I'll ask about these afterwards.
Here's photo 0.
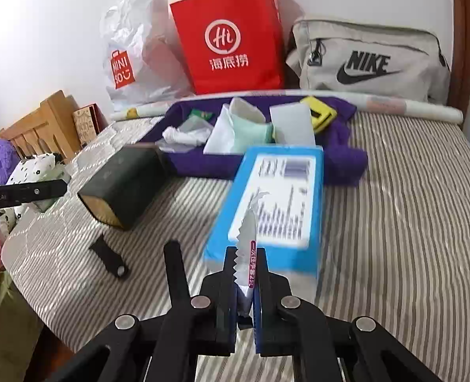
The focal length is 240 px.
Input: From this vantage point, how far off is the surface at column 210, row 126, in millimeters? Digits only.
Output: 448
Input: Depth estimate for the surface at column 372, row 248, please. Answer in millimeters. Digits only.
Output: 218
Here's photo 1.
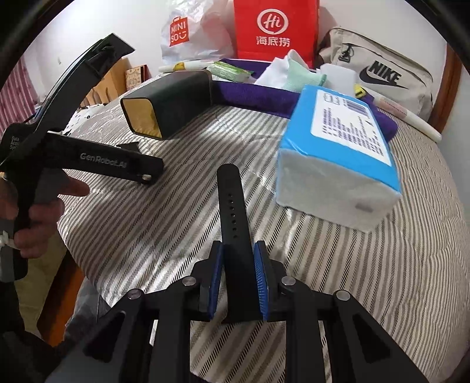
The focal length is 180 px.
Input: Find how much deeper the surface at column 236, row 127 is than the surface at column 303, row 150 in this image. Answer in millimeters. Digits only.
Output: 122
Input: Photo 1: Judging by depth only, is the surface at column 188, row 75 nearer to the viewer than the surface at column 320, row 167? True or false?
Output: false
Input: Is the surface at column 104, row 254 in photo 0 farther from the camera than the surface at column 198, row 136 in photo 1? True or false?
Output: true
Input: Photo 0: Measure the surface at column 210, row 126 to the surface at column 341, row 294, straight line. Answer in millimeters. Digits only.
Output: 365
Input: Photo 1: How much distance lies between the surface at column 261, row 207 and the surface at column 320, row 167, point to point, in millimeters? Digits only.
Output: 63
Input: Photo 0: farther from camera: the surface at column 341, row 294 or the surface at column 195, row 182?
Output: surface at column 195, row 182
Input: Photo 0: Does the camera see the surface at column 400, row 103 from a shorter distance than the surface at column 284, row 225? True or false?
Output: false
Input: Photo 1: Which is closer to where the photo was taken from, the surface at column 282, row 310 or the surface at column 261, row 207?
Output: surface at column 282, row 310
